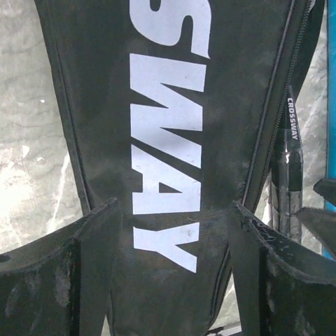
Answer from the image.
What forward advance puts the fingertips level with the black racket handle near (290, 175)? About 73mm
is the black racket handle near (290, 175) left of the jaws No
